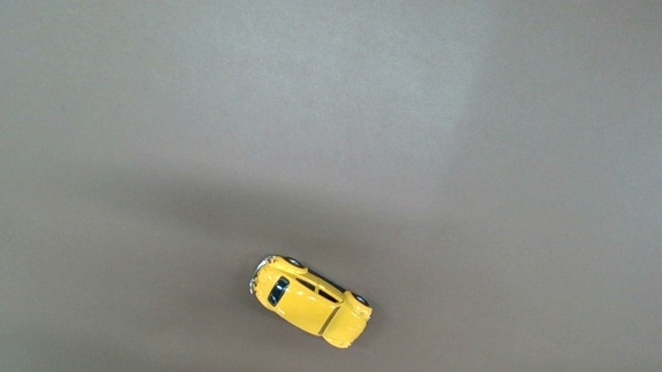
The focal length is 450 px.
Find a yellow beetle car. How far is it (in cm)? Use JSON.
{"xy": [306, 297], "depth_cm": 36.7}
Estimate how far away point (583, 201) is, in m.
0.383
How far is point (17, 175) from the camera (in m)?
0.377
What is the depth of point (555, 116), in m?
0.366
